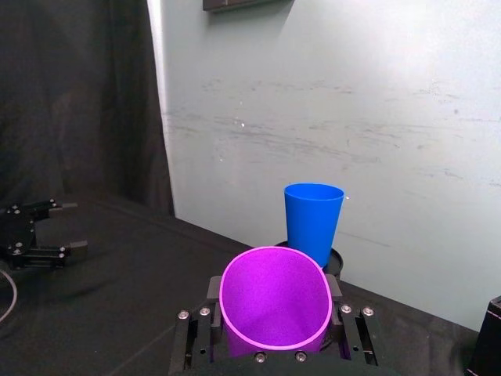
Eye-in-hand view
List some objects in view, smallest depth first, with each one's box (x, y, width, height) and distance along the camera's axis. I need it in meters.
blue cup: [284, 183, 60, 85], 0.304 m
black cup holder: [276, 240, 68, 40], 0.341 m

